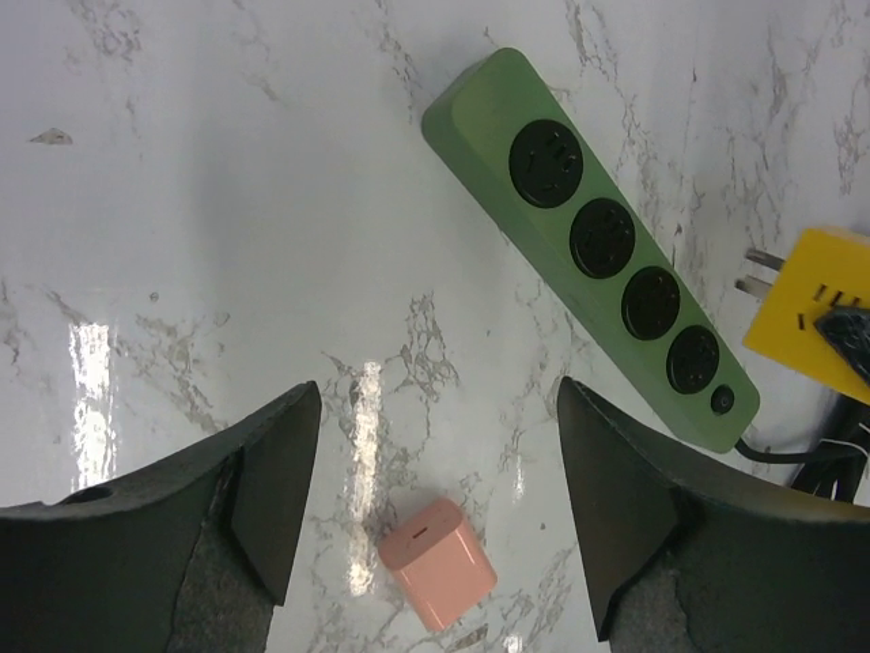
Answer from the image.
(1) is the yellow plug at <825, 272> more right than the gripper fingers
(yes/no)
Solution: yes
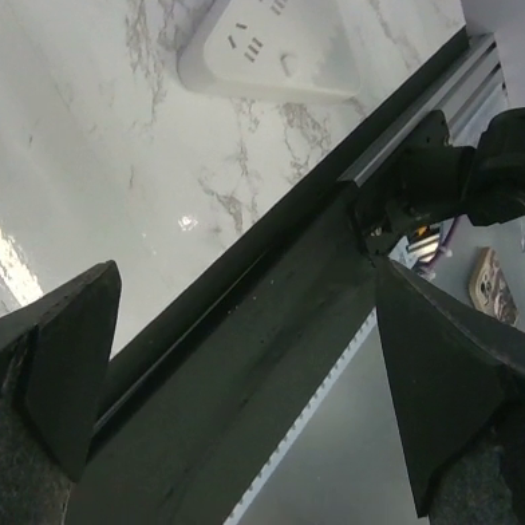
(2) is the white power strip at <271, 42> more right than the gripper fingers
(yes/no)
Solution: yes
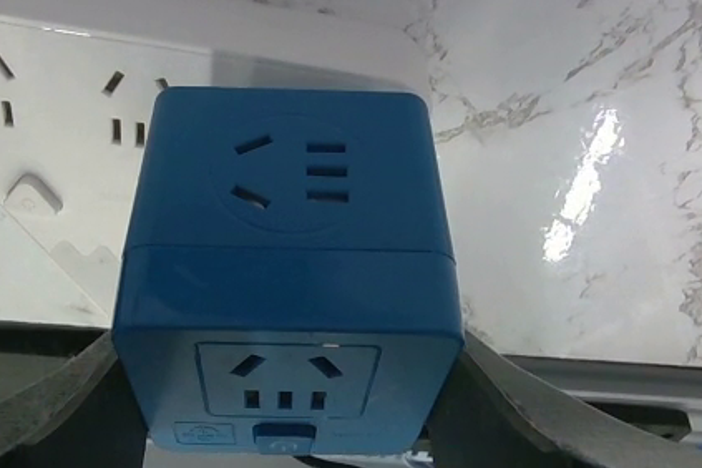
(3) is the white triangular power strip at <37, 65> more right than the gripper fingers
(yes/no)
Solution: no
